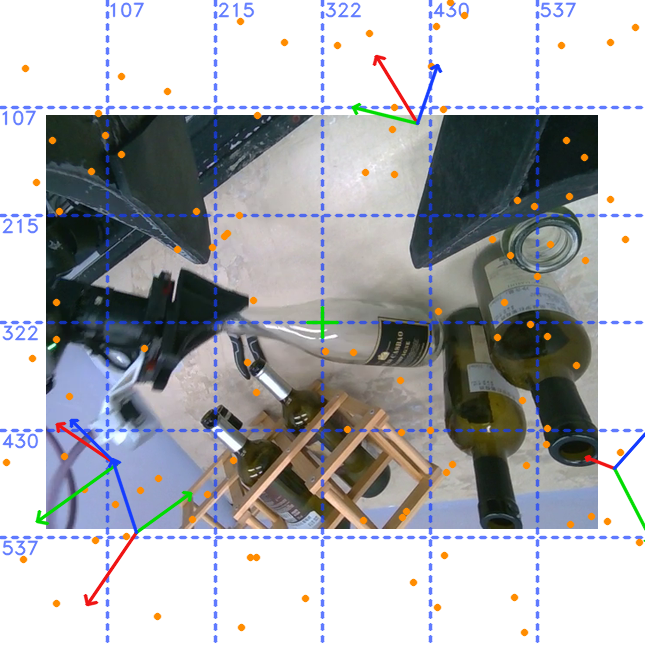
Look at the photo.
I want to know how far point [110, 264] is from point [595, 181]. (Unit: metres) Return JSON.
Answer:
{"estimate_m": 0.712}
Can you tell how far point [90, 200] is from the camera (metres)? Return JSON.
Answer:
{"estimate_m": 0.079}
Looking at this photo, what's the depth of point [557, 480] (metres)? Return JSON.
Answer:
{"estimate_m": 0.645}
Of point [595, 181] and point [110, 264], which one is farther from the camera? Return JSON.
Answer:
{"estimate": "point [110, 264]"}
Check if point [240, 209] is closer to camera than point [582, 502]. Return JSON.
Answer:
{"estimate": true}
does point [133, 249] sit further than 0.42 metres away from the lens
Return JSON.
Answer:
{"estimate": true}
